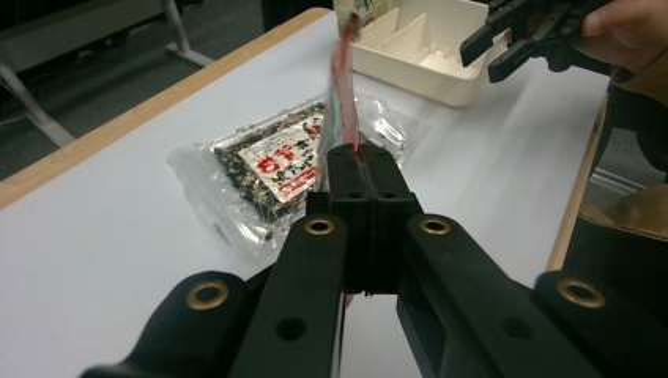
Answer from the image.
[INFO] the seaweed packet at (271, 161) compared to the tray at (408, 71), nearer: the seaweed packet
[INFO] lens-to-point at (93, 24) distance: 58.5in
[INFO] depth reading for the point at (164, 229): 13.8in
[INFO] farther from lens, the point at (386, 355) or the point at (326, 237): the point at (386, 355)
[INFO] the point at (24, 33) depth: 52.3in
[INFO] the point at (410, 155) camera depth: 16.6in
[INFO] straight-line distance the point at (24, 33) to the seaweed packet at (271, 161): 62.1in
